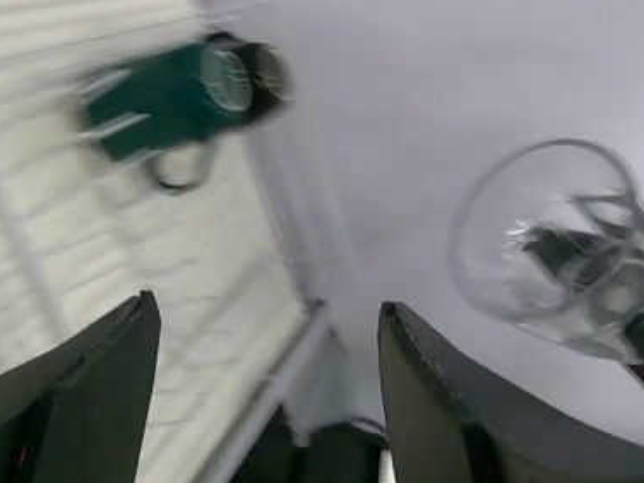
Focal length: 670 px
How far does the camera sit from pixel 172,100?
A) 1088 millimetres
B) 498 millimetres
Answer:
B
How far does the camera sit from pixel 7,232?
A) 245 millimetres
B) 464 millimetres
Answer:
B
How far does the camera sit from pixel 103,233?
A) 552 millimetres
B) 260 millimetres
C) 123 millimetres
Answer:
A
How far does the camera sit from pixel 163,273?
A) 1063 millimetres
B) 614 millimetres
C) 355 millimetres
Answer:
B
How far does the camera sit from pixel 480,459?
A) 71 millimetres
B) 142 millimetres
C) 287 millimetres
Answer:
A
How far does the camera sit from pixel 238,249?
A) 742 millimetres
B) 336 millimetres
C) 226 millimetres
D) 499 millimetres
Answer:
A
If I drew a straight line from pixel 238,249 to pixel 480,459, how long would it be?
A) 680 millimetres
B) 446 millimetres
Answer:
A
